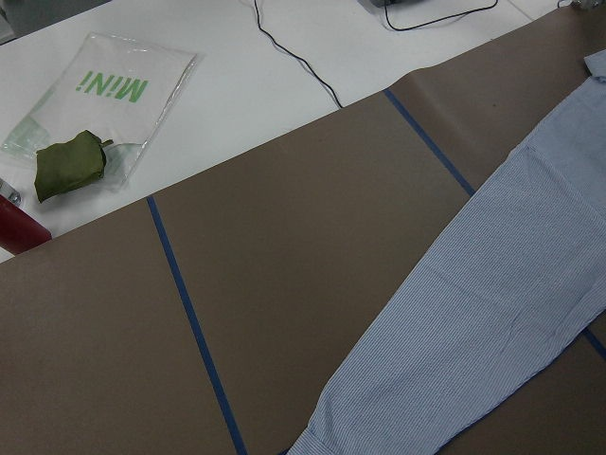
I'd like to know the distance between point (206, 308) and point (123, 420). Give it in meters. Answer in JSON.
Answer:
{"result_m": 0.156}
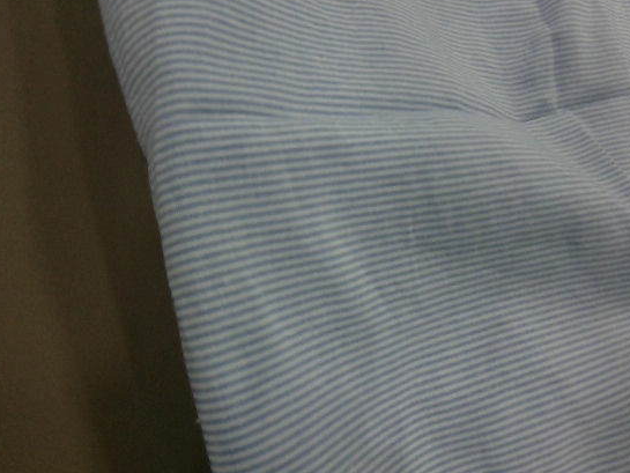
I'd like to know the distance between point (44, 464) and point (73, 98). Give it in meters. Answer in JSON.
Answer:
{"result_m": 0.103}
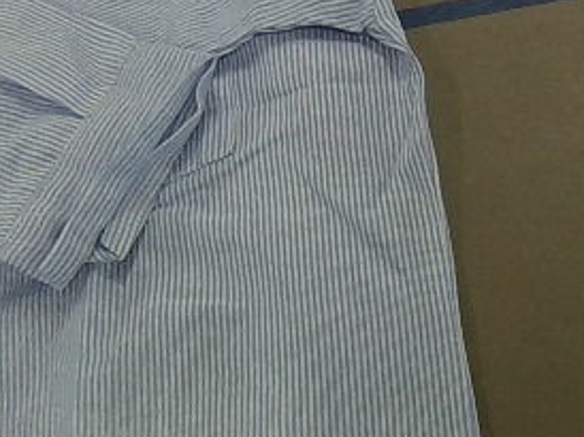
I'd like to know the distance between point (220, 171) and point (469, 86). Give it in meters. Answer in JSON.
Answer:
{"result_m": 0.107}
